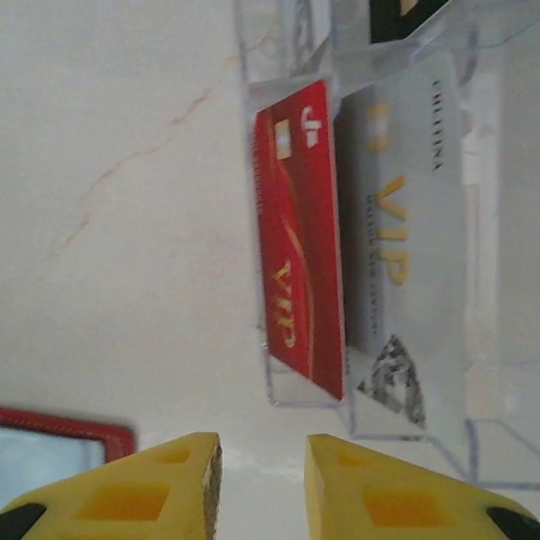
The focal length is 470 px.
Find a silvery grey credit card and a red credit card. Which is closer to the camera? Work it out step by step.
Silvery grey credit card: at (402, 240), depth ≈ 11.7 cm
Red credit card: at (297, 240), depth ≈ 14.5 cm
Depths: 11.7 < 14.5
Closer to the camera: silvery grey credit card
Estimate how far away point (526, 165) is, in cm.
15.9
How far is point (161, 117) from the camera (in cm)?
17.1
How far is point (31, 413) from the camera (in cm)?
20.0
